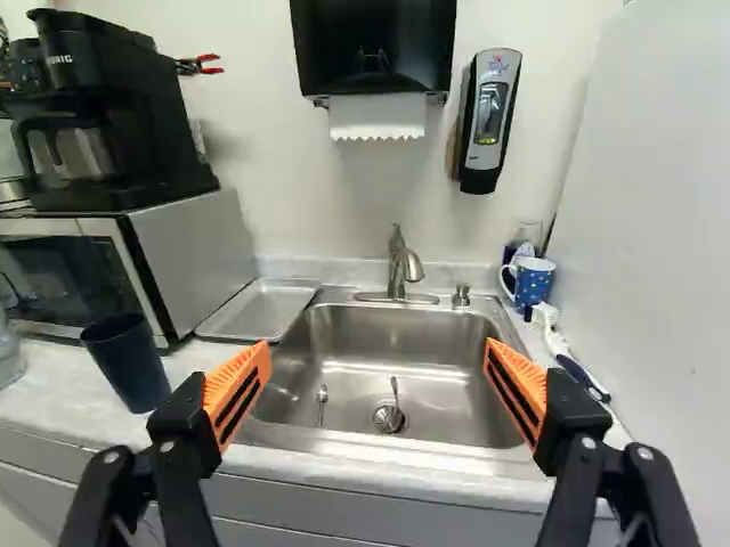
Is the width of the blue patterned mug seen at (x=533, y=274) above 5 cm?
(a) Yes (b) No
(a)
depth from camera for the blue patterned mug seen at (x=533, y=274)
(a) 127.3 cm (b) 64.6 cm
(b)
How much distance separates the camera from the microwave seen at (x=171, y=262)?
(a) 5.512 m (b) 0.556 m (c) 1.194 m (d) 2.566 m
(b)
